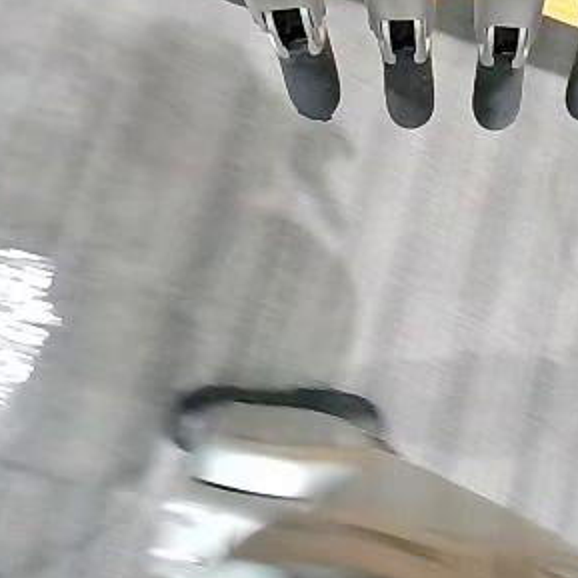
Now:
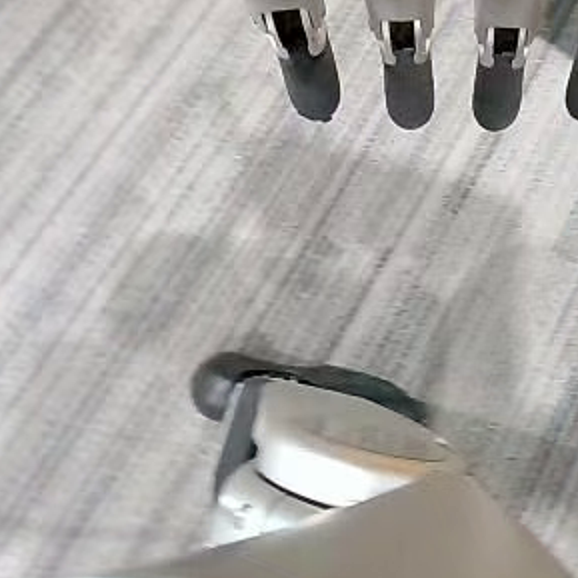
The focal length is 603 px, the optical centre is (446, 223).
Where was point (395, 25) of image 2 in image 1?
on the gripper
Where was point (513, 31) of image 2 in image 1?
on the gripper
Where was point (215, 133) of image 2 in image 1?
[446, 314]
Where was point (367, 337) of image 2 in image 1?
out of view
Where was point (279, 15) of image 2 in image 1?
on the gripper
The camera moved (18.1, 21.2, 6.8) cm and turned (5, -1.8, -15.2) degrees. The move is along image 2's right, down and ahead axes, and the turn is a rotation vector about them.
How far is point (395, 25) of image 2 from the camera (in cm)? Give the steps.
Same point in image 1: it moves with the camera, so can't triangulate
Depth by eye ≈ 15.3 cm
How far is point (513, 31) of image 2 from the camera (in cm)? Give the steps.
Same point in image 1: it moves with the camera, so can't triangulate
Depth by eye ≈ 14.7 cm
